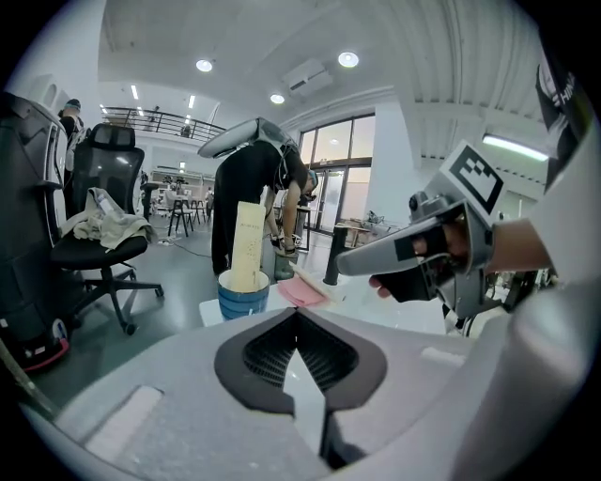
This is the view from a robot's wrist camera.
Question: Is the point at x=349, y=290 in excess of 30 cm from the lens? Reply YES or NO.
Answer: YES

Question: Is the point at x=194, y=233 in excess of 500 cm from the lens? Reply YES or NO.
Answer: NO

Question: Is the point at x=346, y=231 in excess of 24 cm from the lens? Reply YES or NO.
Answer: YES

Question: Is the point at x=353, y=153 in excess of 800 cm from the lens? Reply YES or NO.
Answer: NO

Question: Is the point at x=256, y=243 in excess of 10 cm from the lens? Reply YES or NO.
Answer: YES

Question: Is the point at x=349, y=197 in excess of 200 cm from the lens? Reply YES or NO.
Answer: YES

